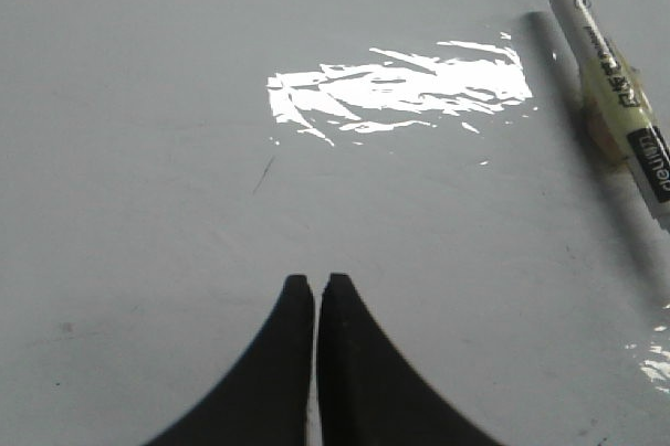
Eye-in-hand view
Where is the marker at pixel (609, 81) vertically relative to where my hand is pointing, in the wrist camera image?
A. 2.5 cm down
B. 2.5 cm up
B
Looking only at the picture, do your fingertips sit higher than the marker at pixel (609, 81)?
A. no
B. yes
A
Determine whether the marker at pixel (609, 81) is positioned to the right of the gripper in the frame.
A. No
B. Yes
B
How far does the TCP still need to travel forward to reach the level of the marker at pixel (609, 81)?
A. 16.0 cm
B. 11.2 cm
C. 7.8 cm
B
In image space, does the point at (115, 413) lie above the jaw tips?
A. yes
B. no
B
